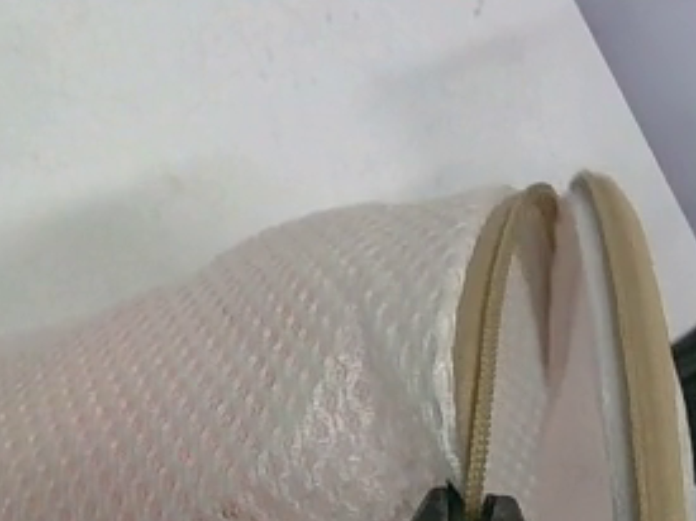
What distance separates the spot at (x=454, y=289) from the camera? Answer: About 6.4 in from the camera.
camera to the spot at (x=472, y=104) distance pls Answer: That's 21.4 in.
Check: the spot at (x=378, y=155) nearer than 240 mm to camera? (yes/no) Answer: No
